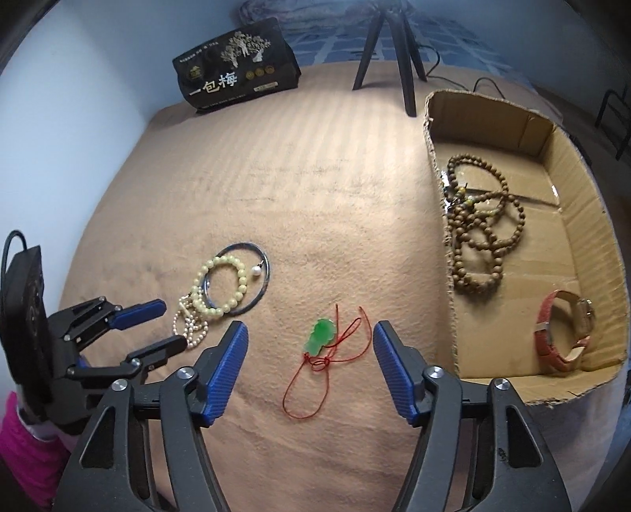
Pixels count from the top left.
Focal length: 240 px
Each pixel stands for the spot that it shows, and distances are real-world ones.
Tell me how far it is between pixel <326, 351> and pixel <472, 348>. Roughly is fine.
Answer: About 4 inches
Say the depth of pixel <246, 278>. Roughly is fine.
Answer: About 8 inches
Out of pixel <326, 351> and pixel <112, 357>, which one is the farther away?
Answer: Pixel <112, 357>
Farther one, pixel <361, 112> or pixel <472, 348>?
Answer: Pixel <361, 112>
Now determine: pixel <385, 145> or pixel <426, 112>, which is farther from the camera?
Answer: Pixel <385, 145>
